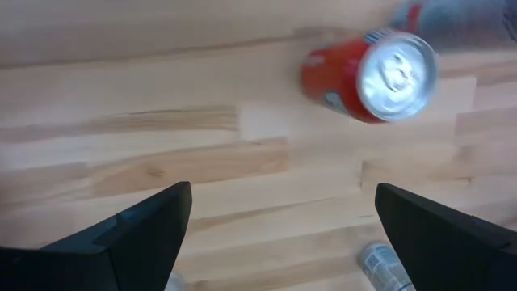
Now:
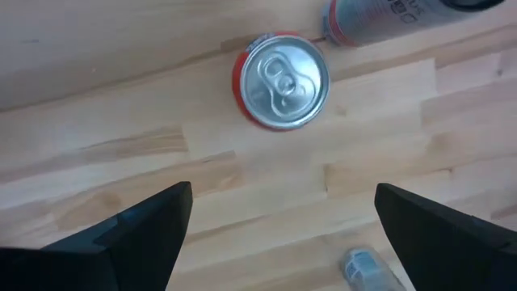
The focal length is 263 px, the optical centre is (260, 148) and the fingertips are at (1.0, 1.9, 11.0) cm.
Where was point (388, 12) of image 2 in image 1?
[498, 28]
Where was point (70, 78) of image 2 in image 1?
[130, 40]
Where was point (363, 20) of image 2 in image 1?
[457, 31]
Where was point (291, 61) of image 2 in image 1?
[407, 61]
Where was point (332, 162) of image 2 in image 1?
[370, 160]
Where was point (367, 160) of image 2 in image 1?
[400, 161]
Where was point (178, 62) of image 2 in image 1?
[247, 41]
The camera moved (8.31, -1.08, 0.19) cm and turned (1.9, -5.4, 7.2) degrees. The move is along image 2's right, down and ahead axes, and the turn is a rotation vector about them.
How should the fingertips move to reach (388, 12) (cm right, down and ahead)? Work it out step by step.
In image 1: (498, 28)
Lens distortion: small
Without the rotation = (498, 28) rotated by (-1.9, 5.4, -7.2) degrees = (524, -5)
Disparity in x = 524 - 388 = 136 px
Pixels from centre = 524 - 260 = 264 px
Depth = (focal length × move right - pixels from centre × move ahead) / disparity = (263 × 8.31 - 264 × 0.19) / 136 = (2185.53 - 50.16) / 136 = 2135.37 / 136 = 15.7 cm
Right of the camera = (x - centre x) × depth / focal length = (388 - 260) × 15.7 / 263 = 7.6 cm
Down from the camera = (y - centre y) × depth / focal length = (12 - 148) × 15.7 / 263 = -8.1 cm
Offset = (right, down, depth) - fingertips = (7.6, -8.1, 15.7) - (1.0, 1.9, 11.0) = (6.6, -10.0, 4.7) cm
Between the fingers? no
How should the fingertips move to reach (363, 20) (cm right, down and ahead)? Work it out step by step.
In image 1: (457, 31)
Lens distortion: small
Without the rotation = (457, 31) rotated by (-1.9, 5.4, -7.2) degrees = (478, 6)
Disparity in x = 478 - 363 = 115 px
Pixels from centre = 478 - 260 = 218 px
Depth = (focal length × move right - pixels from centre × move ahead) / disparity = (263 × 8.31 - 218 × 0.19) / 115 = (2185.53 - 41.42) / 115 = 2144.11 / 115 = 18.6 cm
Right of the camera = (x - centre x) × depth / focal length = (363 - 260) × 18.6 / 263 = 7.3 cm
Down from the camera = (y - centre y) × depth / focal length = (20 - 148) × 18.6 / 263 = -9.1 cm
Offset = (right, down, depth) - fingertips = (7.3, -9.1, 18.6) - (1.0, 1.9, 11.0) = (6.3, -11.0, 7.6) cm
Between the fingers? no
